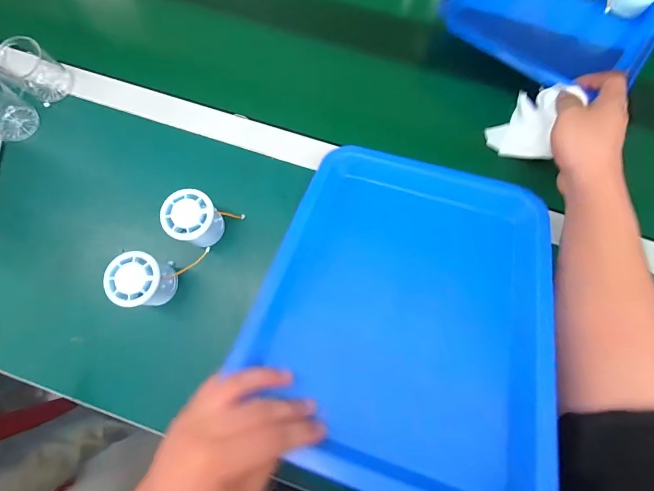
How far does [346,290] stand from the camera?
1.274ft

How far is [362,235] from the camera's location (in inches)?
15.62

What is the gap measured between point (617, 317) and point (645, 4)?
0.455 metres

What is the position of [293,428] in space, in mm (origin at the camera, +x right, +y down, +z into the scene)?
(-25, 138, 249)

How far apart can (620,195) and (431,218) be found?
17.6 centimetres

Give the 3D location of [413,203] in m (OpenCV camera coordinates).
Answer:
(0.104, -0.051, 0.398)

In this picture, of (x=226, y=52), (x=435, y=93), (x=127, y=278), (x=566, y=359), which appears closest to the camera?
(x=566, y=359)

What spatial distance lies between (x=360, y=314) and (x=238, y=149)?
269mm

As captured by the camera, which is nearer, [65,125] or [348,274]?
[348,274]

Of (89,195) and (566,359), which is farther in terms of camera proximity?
(89,195)

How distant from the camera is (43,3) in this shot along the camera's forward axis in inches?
34.77

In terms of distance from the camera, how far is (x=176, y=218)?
363 millimetres

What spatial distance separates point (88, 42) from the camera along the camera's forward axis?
0.944 meters

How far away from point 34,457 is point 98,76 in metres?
0.715

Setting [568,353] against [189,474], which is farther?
[568,353]

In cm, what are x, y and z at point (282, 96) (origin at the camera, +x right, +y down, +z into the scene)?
(-7.9, -26.6, 59.4)

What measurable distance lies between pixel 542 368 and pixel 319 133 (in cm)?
49.1

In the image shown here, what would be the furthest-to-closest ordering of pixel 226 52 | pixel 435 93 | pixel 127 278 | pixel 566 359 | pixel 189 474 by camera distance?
pixel 226 52, pixel 435 93, pixel 127 278, pixel 566 359, pixel 189 474

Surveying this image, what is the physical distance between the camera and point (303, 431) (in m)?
0.252

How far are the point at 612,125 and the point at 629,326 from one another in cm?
19.6

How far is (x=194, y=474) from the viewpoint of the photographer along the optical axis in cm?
21.9

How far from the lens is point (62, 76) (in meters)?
0.459

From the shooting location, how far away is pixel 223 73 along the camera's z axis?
604mm
